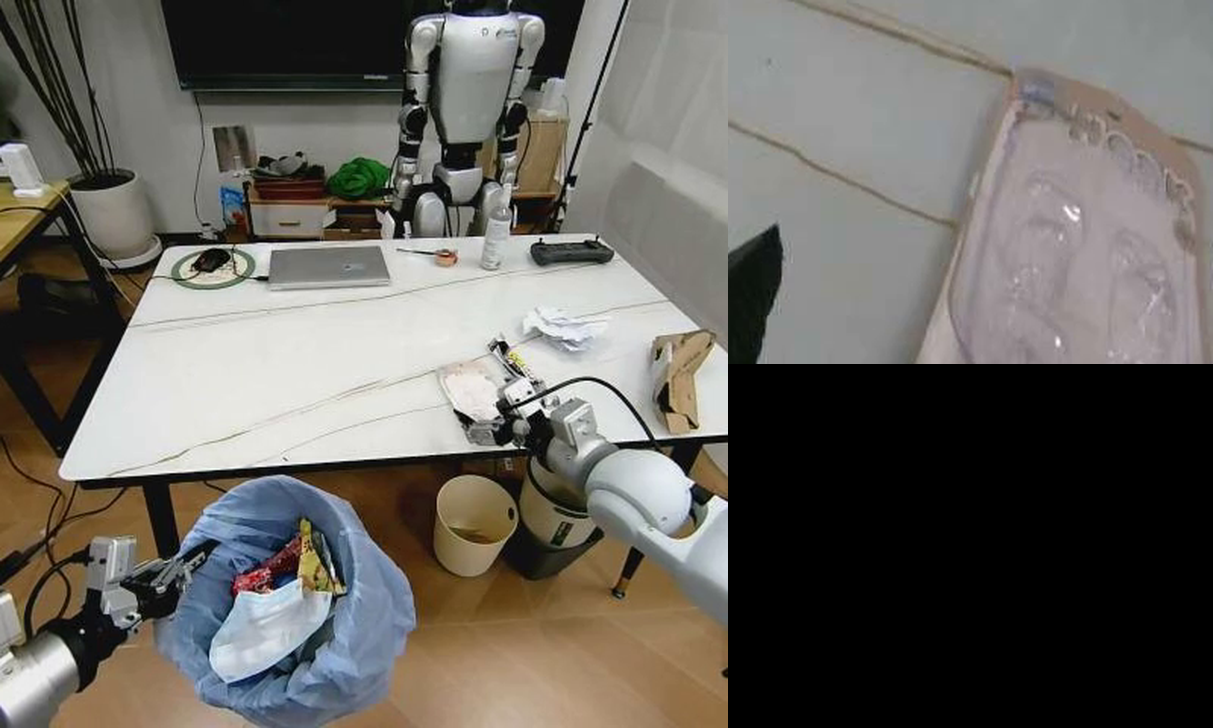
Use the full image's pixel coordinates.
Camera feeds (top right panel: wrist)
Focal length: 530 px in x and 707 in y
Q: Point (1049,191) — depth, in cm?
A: 23.5 centimeters
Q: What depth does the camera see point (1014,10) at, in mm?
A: 324 millimeters
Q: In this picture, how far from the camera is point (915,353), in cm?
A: 18.1 centimeters
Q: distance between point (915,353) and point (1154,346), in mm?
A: 94 millimeters
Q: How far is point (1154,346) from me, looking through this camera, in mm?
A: 204 millimeters
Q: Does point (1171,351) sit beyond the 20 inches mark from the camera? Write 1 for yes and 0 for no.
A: 0
